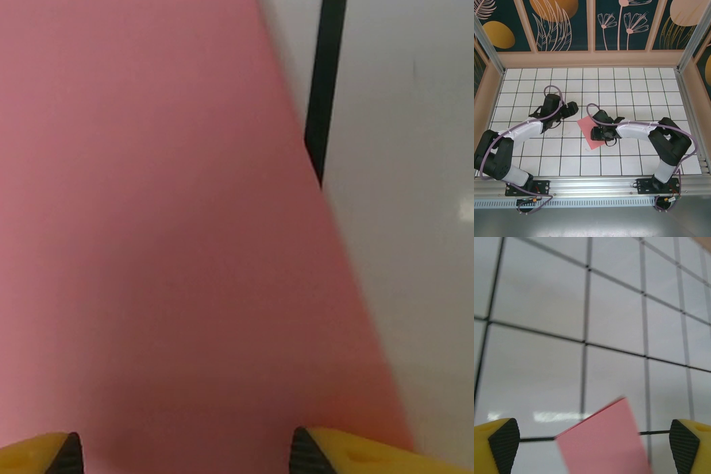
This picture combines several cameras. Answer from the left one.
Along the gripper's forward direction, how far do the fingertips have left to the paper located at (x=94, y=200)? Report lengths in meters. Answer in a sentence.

Counting only the direction the gripper points, the paper located at (x=94, y=200) is ahead of the jaw tips by 0.028 meters.

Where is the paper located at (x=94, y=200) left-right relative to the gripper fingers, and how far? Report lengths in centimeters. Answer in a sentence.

Laterally, the paper located at (x=94, y=200) lies away from the gripper tips by 1.7 centimeters to the left.

